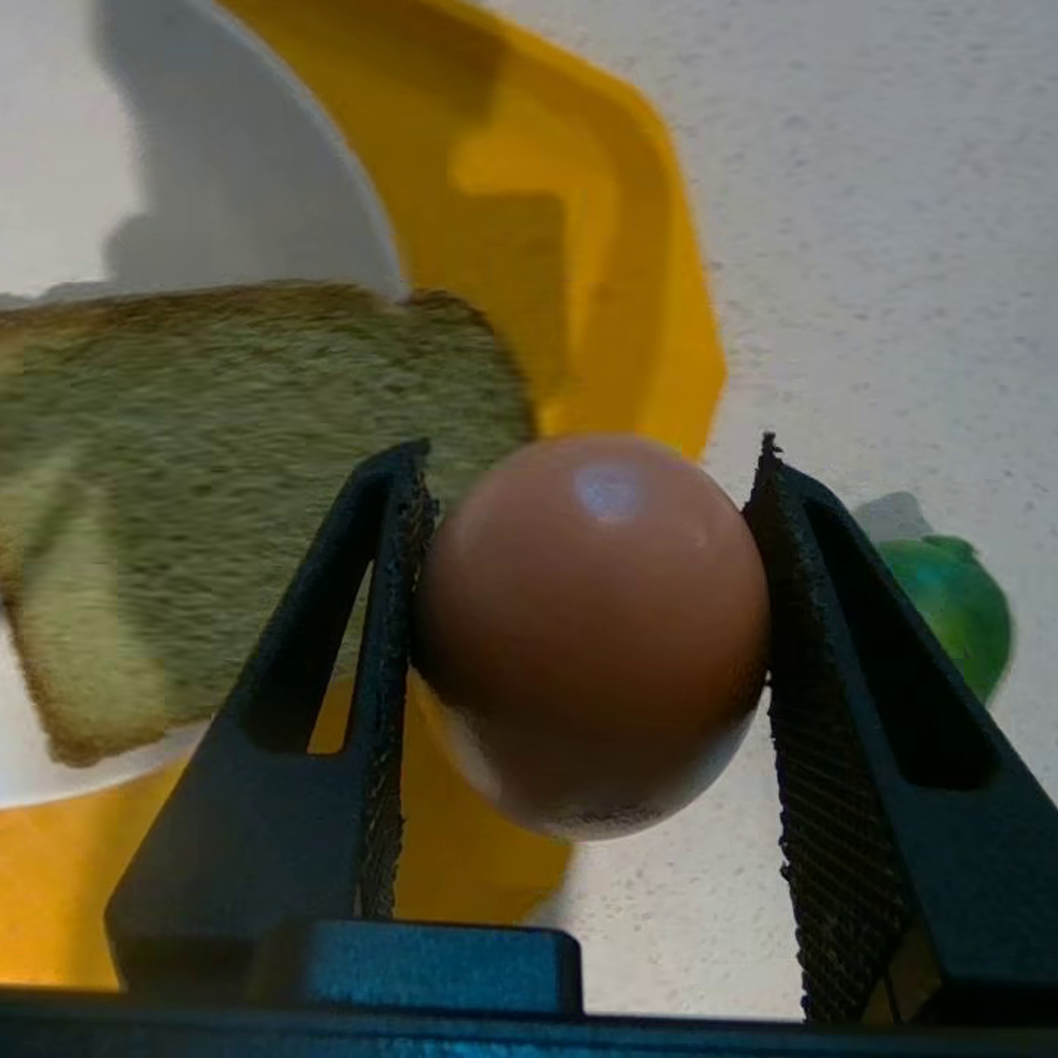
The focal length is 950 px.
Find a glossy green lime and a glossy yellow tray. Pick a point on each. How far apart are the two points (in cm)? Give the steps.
Glossy green lime: at (951, 603), depth ≈ 30.2 cm
Glossy yellow tray: at (581, 191), depth ≈ 27.7 cm
Gap in the image plane ≈ 17.2 cm
Depth gap = 30.2 - 27.7 = 2.5 cm
Distance = √(gap in the image plane² + depth gap²) = √(17.2² + 2.5²) = 17.4 cm
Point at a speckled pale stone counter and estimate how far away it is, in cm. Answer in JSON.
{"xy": [1024, 219], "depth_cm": 35.3}
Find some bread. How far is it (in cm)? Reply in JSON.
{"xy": [202, 487], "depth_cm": 21.9}
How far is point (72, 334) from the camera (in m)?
0.207
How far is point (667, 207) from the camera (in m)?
0.270
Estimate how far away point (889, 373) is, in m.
0.342
